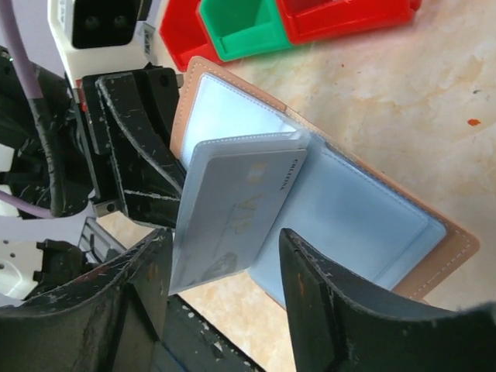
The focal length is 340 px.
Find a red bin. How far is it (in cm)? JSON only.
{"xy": [318, 19], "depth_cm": 30.1}
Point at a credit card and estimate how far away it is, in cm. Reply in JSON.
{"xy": [247, 182], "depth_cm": 14.6}
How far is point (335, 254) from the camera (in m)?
0.155
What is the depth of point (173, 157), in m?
0.210
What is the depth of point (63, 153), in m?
0.298
